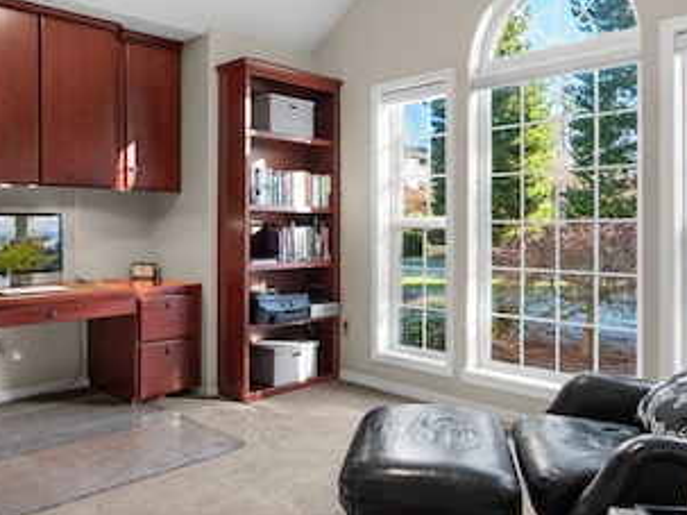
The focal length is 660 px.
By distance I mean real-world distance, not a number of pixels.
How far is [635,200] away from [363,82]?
6.53ft

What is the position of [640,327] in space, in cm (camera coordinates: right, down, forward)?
(148, 34, 327)

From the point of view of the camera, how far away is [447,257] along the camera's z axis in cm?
404

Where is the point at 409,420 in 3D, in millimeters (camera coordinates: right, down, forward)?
(239, 586, 2406)

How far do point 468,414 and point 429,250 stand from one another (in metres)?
1.88

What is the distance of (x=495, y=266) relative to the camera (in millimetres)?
3946

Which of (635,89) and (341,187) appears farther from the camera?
(341,187)

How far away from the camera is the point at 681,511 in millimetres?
1667

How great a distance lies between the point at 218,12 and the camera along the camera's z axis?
13.5 feet

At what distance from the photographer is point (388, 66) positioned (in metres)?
4.30

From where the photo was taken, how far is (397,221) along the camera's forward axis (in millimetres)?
4436

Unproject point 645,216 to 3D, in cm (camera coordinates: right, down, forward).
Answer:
(147, -20, 319)

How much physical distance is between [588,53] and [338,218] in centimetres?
201

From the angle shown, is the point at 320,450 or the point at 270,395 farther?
the point at 270,395

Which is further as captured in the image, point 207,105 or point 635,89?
point 207,105

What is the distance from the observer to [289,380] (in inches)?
173

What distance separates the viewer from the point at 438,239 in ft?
13.8

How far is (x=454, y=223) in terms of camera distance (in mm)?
3969

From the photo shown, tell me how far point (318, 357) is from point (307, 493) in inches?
77.1

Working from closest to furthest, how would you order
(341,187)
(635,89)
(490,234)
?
1. (635,89)
2. (490,234)
3. (341,187)

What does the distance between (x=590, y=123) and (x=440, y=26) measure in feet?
3.74

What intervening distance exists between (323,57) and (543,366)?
104 inches

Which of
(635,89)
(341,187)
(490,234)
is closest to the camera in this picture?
(635,89)
